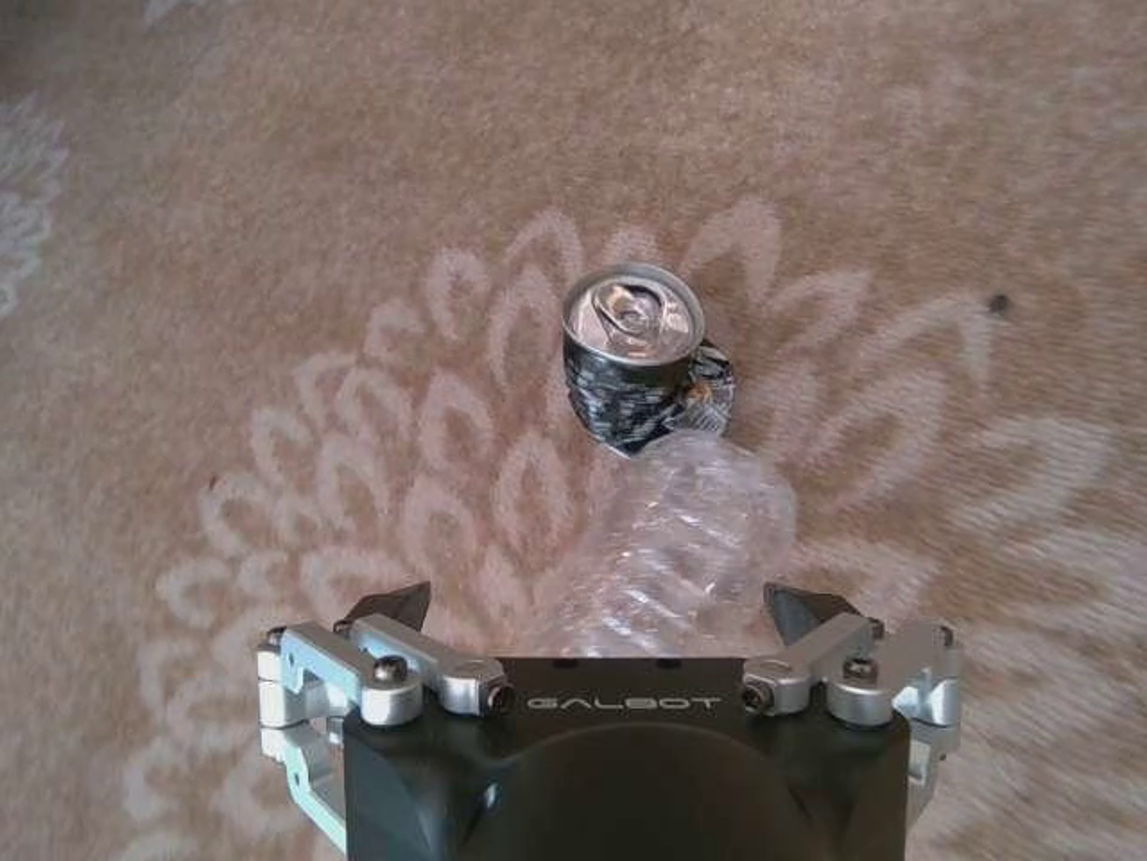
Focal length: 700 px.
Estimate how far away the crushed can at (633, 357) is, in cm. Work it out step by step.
Real size ~ 5.5 cm
Edge pixels: (564, 376), (705, 339)
Apparent size = sqrt((705 - 564)**2 + (376 - 339)**2) = 146 px
Depth = focal length * real size / apparent size = 700 * 5.5 / 146 = 26.4 cm
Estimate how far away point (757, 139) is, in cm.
32.1
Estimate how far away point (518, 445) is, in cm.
31.6
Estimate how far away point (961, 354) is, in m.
0.257
